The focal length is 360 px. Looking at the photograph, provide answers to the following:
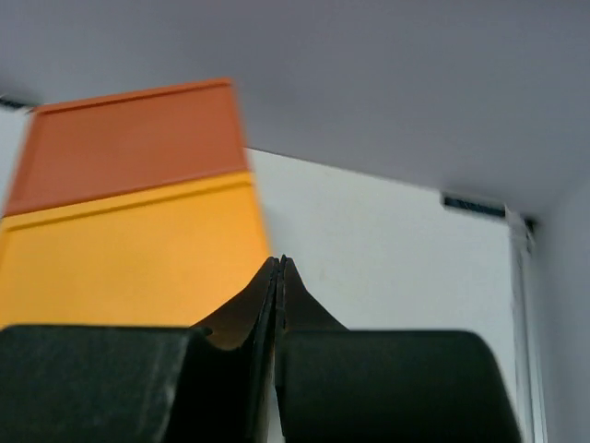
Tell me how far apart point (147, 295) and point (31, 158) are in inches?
8.66

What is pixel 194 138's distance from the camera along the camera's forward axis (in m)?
0.38

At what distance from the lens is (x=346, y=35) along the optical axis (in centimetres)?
48.3

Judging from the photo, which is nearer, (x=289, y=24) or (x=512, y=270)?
(x=289, y=24)

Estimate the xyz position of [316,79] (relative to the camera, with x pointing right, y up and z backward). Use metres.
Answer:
(0.032, 0.224, -0.549)

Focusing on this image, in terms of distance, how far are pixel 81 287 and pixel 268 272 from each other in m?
0.22

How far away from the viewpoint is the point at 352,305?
516 millimetres

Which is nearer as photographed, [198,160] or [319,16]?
[198,160]

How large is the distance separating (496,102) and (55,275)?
55.6cm

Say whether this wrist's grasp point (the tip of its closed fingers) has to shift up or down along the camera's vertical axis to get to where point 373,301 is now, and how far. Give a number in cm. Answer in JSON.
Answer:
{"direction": "down", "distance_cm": 9.1}

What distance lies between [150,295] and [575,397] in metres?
0.49

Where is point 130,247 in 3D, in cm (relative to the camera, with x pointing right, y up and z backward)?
(-13.8, -1.7, -30.0)

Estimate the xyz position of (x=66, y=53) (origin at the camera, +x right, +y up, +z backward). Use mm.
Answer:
(-418, 316, -653)

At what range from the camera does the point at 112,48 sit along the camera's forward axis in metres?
0.61

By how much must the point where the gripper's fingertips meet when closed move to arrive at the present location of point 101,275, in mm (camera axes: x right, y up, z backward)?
(-148, -22, -136)

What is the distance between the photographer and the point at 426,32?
1.478 ft

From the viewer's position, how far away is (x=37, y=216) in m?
0.32

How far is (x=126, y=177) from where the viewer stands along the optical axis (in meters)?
0.35

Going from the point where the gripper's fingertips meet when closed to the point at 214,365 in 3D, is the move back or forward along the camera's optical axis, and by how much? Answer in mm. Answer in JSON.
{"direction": "back", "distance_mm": 105}

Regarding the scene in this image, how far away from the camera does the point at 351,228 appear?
596mm

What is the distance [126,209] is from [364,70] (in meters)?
0.38

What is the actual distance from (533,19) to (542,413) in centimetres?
46.8

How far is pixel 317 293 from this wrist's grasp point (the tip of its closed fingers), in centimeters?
39.0

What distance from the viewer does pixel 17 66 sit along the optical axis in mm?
717

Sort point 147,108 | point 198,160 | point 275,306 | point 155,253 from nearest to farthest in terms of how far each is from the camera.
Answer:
1. point 275,306
2. point 155,253
3. point 198,160
4. point 147,108

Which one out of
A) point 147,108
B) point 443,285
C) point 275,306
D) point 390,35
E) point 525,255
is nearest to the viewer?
point 275,306

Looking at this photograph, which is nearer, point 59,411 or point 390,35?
point 59,411
